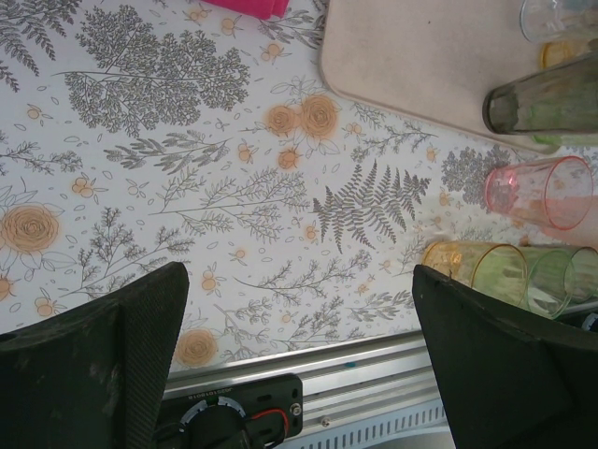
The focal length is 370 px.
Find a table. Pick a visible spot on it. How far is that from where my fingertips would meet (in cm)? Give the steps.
Where the fingertips would meet: pixel (298, 271), depth ≈ 14.9 cm
Table: pixel (187, 186), depth ≈ 34.3 cm
Forward = object depth - fingertip depth = 34.3 - 14.9 = 19.4 cm
Right of the fingertips ≈ -10.3 cm
Down from the fingertips ≈ -5.5 cm
Straight-line distance = √(forward² + right² + down²) = √(19.4² + (-10.3)² + (-5.5)²) = 22.6 cm
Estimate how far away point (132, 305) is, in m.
0.10
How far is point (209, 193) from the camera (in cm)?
35.1
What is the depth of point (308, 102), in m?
0.38
